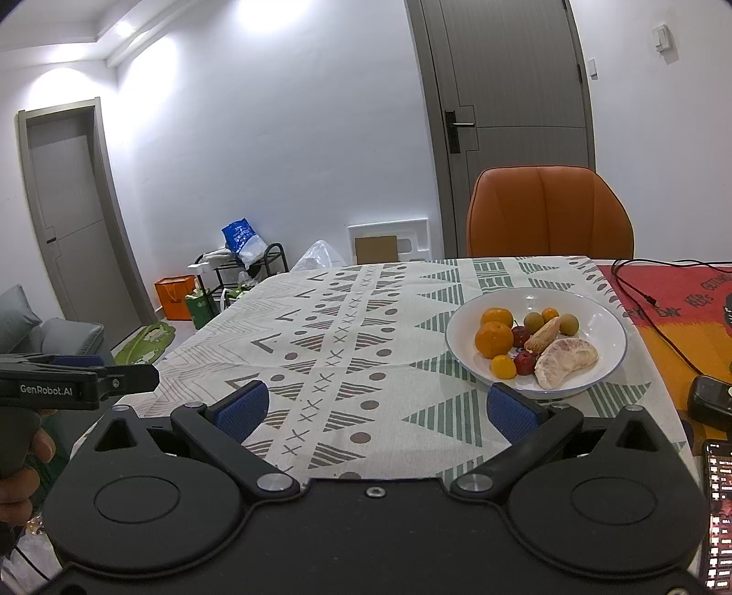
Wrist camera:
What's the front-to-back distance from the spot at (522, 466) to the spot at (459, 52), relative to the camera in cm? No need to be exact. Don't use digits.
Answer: One hundred thirty-three centimetres.
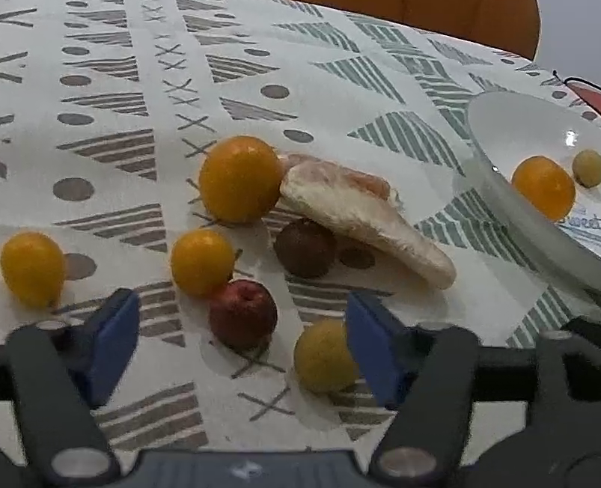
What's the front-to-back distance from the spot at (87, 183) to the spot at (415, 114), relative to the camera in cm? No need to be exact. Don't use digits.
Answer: Fifteen centimetres.
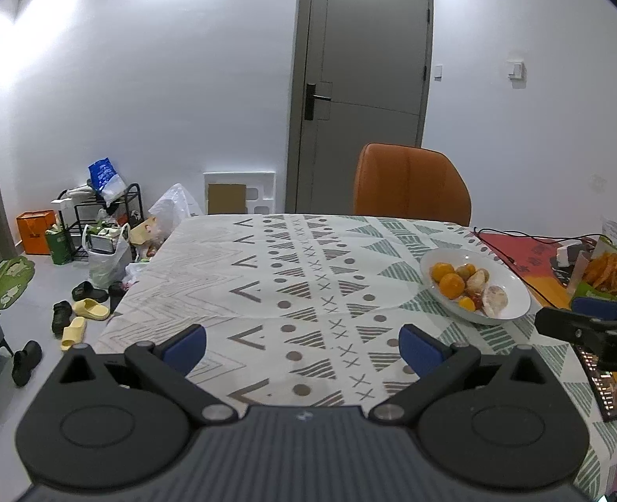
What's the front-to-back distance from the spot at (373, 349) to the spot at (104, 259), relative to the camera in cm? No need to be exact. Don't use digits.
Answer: One hundred nine centimetres.
